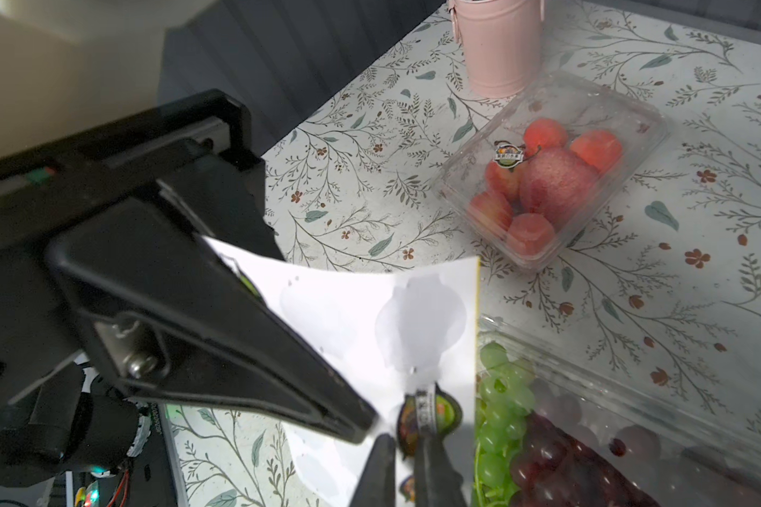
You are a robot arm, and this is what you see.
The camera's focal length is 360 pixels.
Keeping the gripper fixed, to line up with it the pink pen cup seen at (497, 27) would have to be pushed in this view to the left.
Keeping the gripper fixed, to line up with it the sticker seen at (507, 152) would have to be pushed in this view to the left.
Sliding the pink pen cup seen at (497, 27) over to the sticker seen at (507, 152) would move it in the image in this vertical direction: down.
